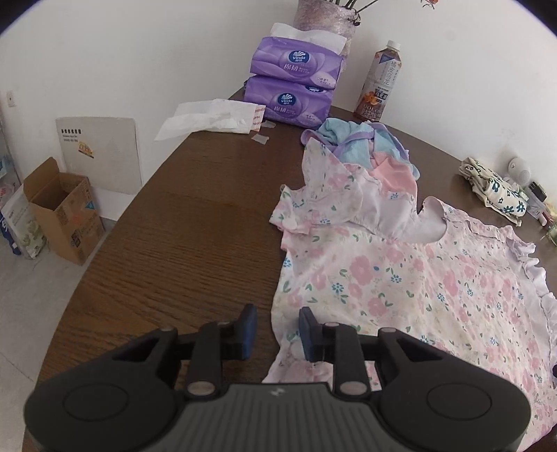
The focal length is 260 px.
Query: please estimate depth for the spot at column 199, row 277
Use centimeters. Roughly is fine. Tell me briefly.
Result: Along the camera's viewing axis, the spot at column 199, row 277 is 18 centimeters out.
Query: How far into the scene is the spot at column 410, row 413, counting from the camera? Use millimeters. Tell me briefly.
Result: From the lens, the spot at column 410, row 413 is about 46 millimeters away.
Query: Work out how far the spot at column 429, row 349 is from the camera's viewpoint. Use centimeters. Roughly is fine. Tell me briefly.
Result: The camera is separated from the spot at column 429, row 349 by 8 centimeters.
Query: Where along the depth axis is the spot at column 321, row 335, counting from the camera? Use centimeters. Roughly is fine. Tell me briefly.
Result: The z-distance from the camera to the spot at column 321, row 335 is 10 centimeters.
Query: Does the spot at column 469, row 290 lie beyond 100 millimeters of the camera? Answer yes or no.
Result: yes
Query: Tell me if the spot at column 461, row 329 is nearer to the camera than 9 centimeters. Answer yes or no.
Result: no
